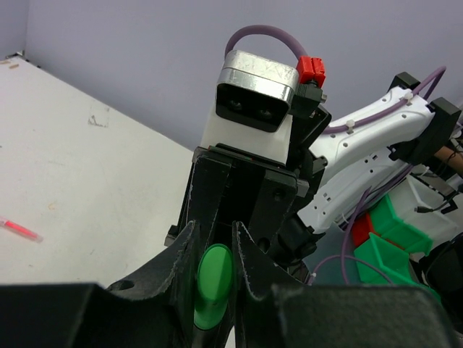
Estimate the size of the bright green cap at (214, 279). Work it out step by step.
True size ≈ 3.6 cm
Opposite edges: (210, 328), (218, 244)
Size in the image = √((218 - 210)² + (328 - 244)²) = 84 px
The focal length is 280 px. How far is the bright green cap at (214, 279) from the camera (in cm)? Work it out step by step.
Depth = focal length × true size / size in the image = 280 × 3.6 / 84 = 12.0 cm
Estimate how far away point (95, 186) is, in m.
0.543
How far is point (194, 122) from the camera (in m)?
0.798
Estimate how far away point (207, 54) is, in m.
0.694
